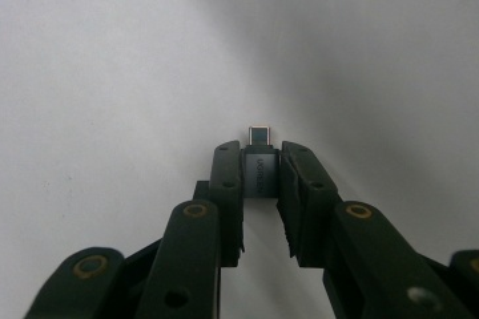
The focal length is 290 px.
Would you mind estimating how wide the small dark USB adapter located at <260, 156> is, in cm? No need to be exact. Use a full sentence. From the image, the width of the small dark USB adapter located at <260, 156> is estimated at 1 centimetre.
